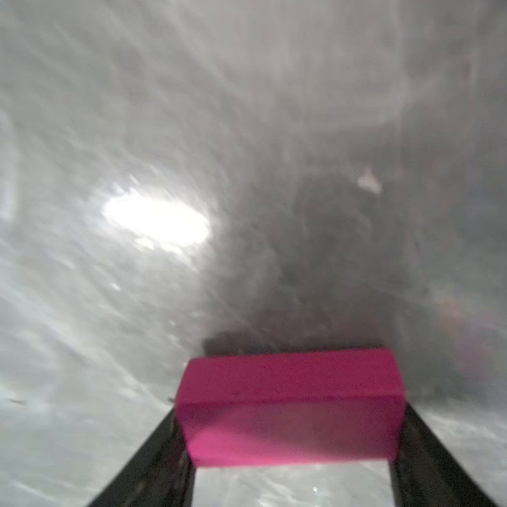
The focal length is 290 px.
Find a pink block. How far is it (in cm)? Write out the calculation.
Location: (284, 408)
Endpoints: (176, 413), (406, 403)
Span in pixels = √((406 - 176)² + (413 - 403)²) = 230 px
True span ≈ 6.1 cm
Depth = focal length × true span / span in pixels = 290 × 6.1 / 230 = 7.7 cm
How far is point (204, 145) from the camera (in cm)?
6.5
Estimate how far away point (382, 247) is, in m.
0.073
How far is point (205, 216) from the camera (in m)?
0.072
